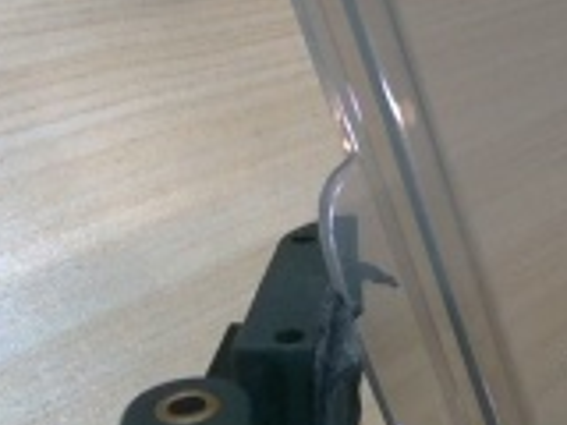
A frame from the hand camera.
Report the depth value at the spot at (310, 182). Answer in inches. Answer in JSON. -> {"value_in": 5.7}
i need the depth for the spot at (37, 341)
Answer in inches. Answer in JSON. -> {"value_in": 4.5}
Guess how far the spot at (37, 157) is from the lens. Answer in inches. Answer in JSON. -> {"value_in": 5.0}
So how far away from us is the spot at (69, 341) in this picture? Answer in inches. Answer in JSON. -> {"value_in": 4.6}
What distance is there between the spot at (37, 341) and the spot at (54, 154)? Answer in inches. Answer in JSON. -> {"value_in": 1.2}
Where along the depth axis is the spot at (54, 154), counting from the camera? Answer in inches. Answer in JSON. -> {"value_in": 5.0}
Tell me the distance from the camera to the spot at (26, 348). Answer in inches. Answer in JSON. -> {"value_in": 4.5}
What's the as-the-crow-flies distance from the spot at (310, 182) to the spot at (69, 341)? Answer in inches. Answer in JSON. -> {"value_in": 2.0}
